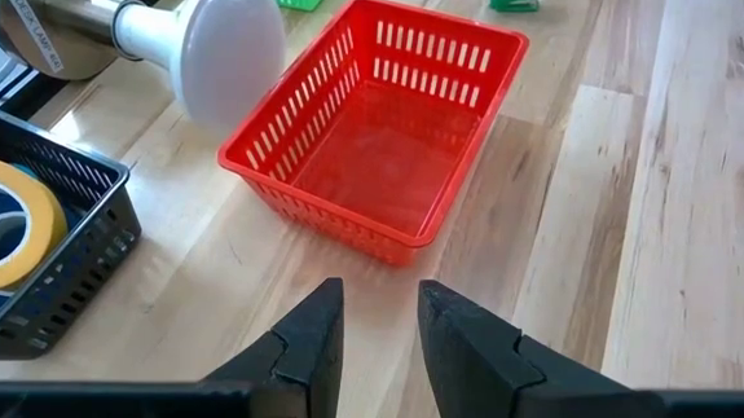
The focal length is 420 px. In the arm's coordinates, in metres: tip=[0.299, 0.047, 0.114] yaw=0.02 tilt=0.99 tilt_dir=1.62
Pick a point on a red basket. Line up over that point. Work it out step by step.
Red basket: pixel (353, 146)
Where the gripper would land: (374, 410)
Gap right in the image ≈ -0.007 m
Gap up in the image ≈ 0.163 m
Image right, in the arm's axes = (cos(yaw), sin(yaw)) = (cos(0.02), sin(0.02)) = (1.000, 0.020)
Image up, in the arm's axes = (-sin(yaw), cos(yaw)) = (-0.020, 1.000)
Move = gap right × image right + gap up × image up = -0.007 × (1.000, 0.020) + 0.163 × (-0.020, 1.000) = (-0.010, 0.163) m
Goal = tip + move = (0.299, 0.047) + (-0.010, 0.163) = (0.289, 0.210) m
Length of the move = √((-0.010)² + 0.163²) = 0.163 m
Already lined up (within 0.02 m)? 0.163 ≥ 0.02, so no
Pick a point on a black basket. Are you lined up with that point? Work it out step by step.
Black basket: pixel (109, 234)
Where the gripper would land: (374, 410)
Gap right in the image ≈ -0.138 m
Gap up in the image ≈ 0.082 m
Image right, in the arm's axes = (cos(yaw), sin(yaw)) = (cos(0.02), sin(0.02)) = (1.000, 0.020)
Image up, in the arm's axes = (-sin(yaw), cos(yaw)) = (-0.020, 1.000)
Move = gap right × image right + gap up × image up = -0.138 × (1.000, 0.020) + 0.082 × (-0.020, 1.000) = (-0.140, 0.079) m
Goal = tip + move = (0.299, 0.047) + (-0.140, 0.079) = (0.159, 0.126) m
Length of the move = √((-0.140)² + 0.079²) = 0.161 m
Lined up (within 0.02 m)? 0.161 ≥ 0.02, so no
